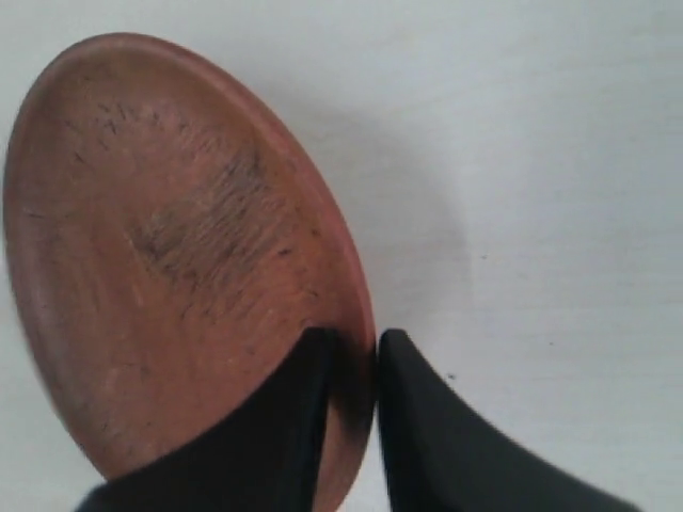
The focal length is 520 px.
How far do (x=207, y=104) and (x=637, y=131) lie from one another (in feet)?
0.37

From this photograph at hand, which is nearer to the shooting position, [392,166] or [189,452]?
[189,452]

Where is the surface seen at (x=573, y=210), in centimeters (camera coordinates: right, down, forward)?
(6.5, -0.7, 14.8)

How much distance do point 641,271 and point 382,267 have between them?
72mm

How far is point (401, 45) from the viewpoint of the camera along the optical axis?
6.04 inches

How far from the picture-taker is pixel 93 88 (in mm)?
146

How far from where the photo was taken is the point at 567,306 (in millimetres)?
152

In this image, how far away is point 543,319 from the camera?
154mm

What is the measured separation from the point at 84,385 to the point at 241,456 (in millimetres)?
136

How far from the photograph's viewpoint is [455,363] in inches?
6.38

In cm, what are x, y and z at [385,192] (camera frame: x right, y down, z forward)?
(1.4, -1.3, 16.0)

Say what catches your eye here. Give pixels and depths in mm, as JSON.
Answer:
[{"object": "plate", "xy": [161, 213], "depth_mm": 147}]

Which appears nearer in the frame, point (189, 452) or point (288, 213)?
point (189, 452)

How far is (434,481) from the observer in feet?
0.20

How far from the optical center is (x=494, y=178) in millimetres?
152

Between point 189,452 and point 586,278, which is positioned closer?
point 189,452

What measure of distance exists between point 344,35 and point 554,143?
68mm

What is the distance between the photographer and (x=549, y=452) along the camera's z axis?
0.16 m
